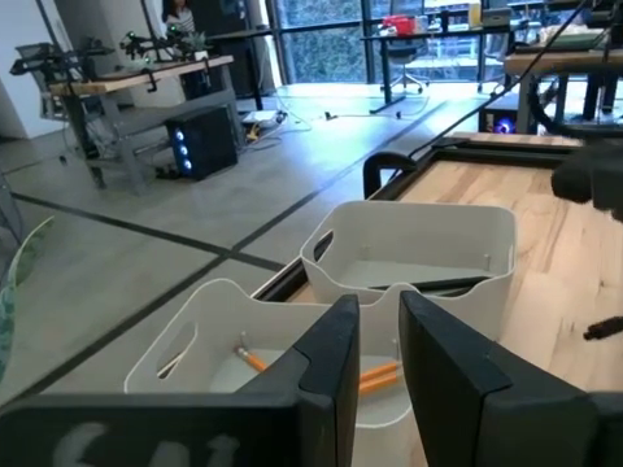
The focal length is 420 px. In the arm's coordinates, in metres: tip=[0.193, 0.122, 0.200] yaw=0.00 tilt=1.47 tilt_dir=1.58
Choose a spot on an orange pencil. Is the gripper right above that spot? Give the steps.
Orange pencil: at (243, 352)
Spot straight below the gripper: below the image
Error right in the image ≈ -0.119 m
Error up in the image ≈ 0.218 m
Image right, in the arm's axes = (cos(yaw), sin(yaw)) = (cos(0.00), sin(0.00)) = (1.000, 0.000)
Image up, in the arm's axes = (-sin(yaw), cos(yaw)) = (0.000, 1.000)
Move = error right × image right + error up × image up = -0.119 × (1.000, 0.000) + 0.218 × (0.000, 1.000) = (-0.119, 0.218) m
Goal = tip + move = (0.193, 0.122) + (-0.119, 0.218) = (0.074, 0.340) m
Length of the move = √((-0.119)² + 0.218²) = 0.248 m
Lined up (within 0.02 m)? 0.248 ≥ 0.02, so no
